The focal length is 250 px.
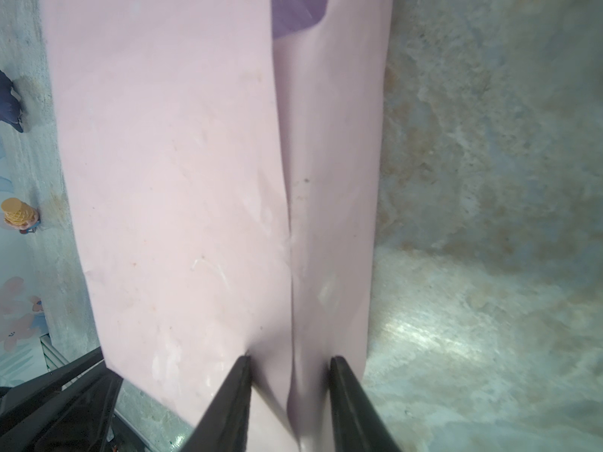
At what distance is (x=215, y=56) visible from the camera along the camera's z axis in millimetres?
68

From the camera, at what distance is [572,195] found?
3.97 inches

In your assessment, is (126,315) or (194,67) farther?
(126,315)

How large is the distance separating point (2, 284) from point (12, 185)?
197mm

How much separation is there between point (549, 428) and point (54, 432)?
0.295m

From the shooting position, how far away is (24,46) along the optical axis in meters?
0.311

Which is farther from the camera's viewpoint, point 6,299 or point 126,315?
point 6,299

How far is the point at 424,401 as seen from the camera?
0.144 metres

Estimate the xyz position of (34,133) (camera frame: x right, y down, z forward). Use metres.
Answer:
(-0.381, -0.124, 0.349)

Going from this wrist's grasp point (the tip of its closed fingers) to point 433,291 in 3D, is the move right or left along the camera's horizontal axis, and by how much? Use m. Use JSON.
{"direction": "right", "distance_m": 0.069}

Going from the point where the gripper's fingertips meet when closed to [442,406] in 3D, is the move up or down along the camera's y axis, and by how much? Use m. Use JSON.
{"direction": "down", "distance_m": 0.041}

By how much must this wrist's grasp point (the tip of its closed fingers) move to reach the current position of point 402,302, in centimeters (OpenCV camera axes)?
(5.7, -1.2, 4.4)

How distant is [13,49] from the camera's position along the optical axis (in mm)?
329

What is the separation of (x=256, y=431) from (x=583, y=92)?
6.66 inches

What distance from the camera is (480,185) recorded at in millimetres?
114

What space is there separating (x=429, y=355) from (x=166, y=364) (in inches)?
5.31

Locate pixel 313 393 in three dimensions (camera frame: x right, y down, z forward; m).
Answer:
(0.004, 0.053, 0.086)

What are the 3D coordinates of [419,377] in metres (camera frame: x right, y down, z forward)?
(0.065, 0.079, 0.143)

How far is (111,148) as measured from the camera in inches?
4.18

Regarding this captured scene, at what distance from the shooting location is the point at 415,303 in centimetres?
13.6

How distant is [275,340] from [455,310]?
95 mm

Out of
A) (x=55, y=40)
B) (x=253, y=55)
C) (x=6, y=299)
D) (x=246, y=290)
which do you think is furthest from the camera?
(x=6, y=299)

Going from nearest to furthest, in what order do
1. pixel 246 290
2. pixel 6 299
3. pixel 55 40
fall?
pixel 246 290 → pixel 55 40 → pixel 6 299

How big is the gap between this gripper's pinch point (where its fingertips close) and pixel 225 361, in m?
0.028

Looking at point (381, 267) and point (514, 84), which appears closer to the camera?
point (514, 84)

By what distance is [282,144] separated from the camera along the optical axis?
0.219 ft

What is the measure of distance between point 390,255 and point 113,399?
23.6cm
